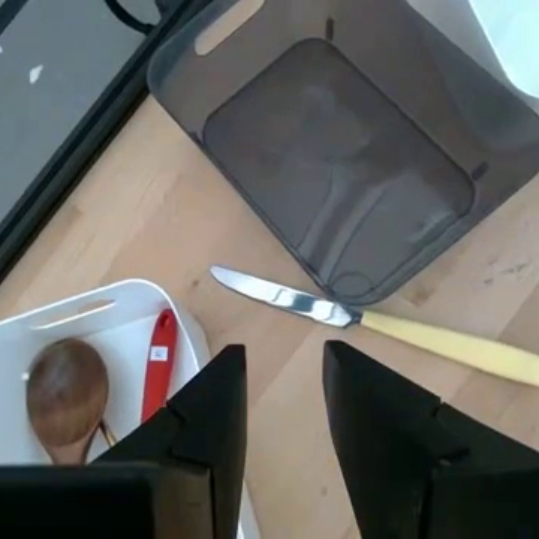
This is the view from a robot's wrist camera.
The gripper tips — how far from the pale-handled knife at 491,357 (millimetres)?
About 226 mm.

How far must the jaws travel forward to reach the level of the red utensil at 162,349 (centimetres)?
16.5 cm.

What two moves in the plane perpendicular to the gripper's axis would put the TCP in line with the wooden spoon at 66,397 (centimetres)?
Move the gripper 11.8 cm to the left and 12.4 cm down.

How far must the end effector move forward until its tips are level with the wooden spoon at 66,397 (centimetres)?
About 16.7 cm, forward only.

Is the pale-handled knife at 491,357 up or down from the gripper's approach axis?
Go down.

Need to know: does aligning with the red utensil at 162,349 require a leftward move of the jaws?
yes

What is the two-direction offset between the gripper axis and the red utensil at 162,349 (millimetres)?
The sideways and vertical offset from the gripper's axis to the red utensil at 162,349 is 55 mm to the left and 88 mm down.

